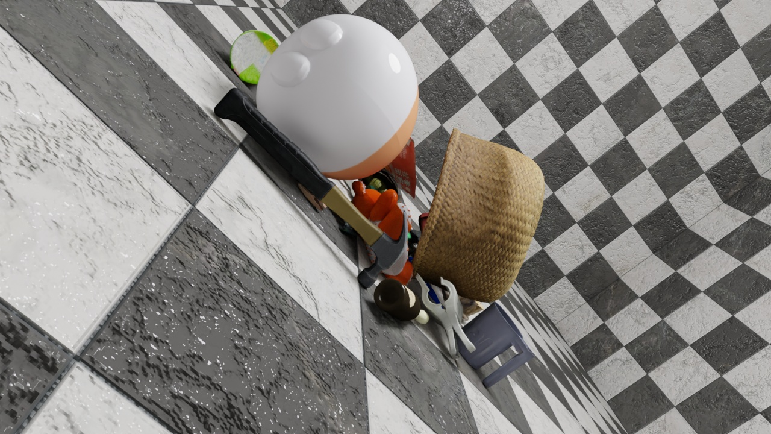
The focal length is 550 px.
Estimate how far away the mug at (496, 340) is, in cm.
101.4
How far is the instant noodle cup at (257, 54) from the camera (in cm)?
108.4
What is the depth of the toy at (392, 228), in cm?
94.2
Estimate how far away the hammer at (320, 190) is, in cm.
78.2
